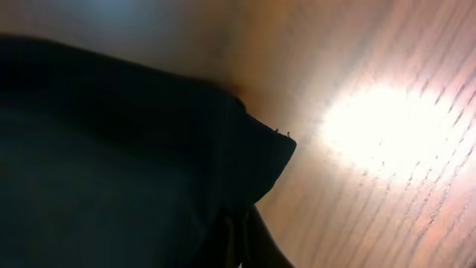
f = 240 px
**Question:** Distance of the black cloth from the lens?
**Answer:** 12.5 centimeters

